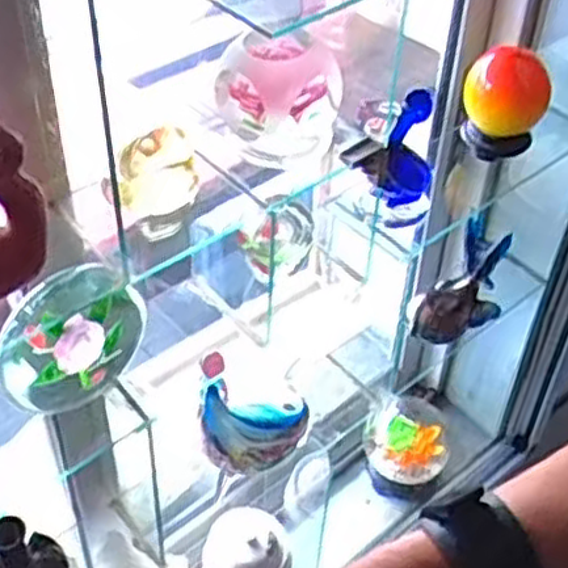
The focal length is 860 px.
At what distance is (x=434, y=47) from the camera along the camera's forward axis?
1.009 m

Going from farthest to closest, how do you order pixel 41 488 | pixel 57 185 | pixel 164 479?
pixel 164 479
pixel 41 488
pixel 57 185

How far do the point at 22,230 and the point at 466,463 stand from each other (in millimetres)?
924

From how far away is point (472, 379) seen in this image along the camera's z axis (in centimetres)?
124.6

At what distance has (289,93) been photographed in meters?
0.578

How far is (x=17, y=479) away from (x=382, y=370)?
1.781 feet

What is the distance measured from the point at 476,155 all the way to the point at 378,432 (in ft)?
1.476

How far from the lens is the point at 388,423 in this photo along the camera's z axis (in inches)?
45.79

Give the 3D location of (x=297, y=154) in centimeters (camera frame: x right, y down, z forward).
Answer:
(0.9, -9.4, 61.6)

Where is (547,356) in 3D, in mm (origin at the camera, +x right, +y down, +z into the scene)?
(367, 99, 1239)

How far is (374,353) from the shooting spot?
1285mm

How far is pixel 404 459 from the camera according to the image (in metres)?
1.167

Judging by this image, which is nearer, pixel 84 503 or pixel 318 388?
pixel 84 503

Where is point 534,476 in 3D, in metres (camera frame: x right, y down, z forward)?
(0.109, 0.084, 0.394)

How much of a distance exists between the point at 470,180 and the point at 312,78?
397 millimetres

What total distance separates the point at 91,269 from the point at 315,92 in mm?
200

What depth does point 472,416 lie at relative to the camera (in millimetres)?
1274

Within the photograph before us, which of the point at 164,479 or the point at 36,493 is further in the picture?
the point at 164,479

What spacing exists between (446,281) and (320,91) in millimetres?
475

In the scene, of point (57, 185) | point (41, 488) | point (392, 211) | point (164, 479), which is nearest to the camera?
point (57, 185)

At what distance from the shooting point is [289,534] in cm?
107.8

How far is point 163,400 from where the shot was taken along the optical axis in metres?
1.222

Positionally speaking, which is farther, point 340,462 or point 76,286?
point 340,462
